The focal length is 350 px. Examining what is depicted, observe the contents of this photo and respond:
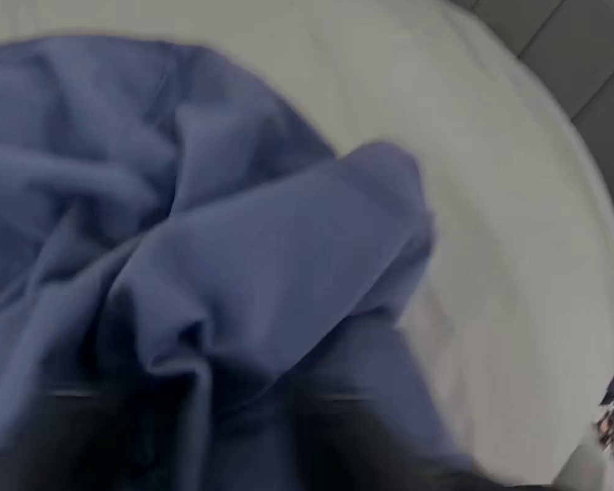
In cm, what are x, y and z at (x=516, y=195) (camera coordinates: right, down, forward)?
(23.5, -4.8, 35.2)

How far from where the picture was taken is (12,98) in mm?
132

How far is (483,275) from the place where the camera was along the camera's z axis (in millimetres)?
262

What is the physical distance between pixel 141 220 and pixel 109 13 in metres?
0.204

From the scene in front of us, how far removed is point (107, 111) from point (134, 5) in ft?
0.526

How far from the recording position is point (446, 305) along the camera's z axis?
0.229 m

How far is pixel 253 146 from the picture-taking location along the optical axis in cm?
17.8

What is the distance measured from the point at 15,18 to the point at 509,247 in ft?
1.515

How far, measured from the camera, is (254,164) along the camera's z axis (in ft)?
0.586

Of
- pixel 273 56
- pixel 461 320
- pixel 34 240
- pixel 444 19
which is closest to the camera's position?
pixel 34 240

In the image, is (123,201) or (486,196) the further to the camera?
(486,196)

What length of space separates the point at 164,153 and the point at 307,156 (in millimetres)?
82

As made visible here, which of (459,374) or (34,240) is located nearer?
(34,240)

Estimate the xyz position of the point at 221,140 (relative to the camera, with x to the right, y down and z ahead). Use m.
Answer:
(-0.041, -0.052, 0.164)

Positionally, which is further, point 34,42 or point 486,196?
point 486,196

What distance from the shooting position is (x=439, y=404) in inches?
7.61

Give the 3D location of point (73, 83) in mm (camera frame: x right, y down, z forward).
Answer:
(-122, -88, 146)

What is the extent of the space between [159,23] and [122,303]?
23.5cm

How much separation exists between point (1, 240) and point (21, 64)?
0.117 m

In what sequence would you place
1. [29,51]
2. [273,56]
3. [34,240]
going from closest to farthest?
[34,240] < [29,51] < [273,56]

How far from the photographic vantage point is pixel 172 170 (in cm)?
15.3

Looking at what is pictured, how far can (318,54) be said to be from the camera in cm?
29.1

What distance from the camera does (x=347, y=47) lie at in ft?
1.062
